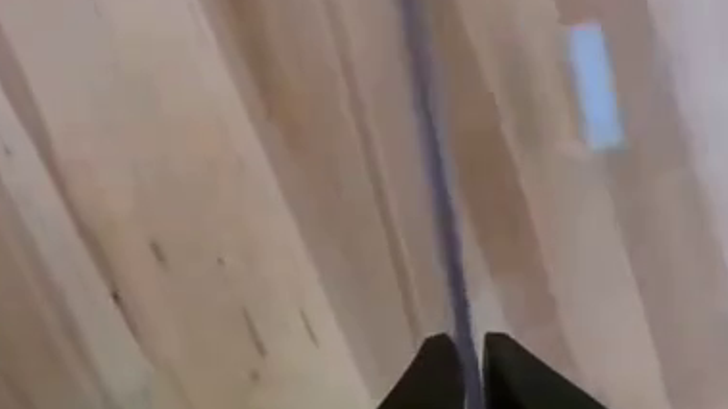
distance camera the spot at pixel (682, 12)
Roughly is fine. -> 18 centimetres
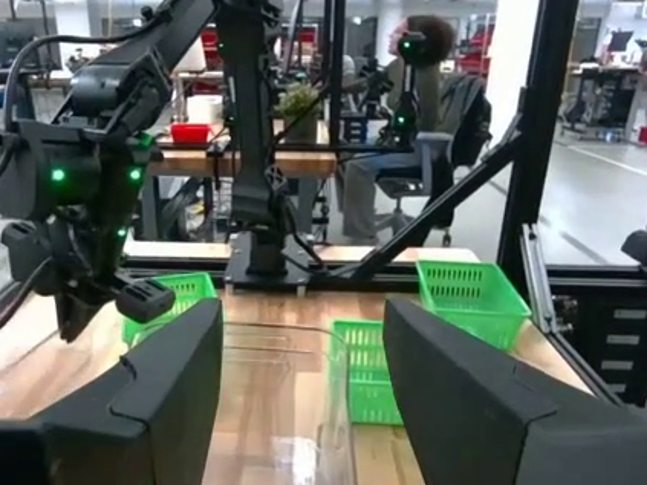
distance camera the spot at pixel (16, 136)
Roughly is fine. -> 35 centimetres
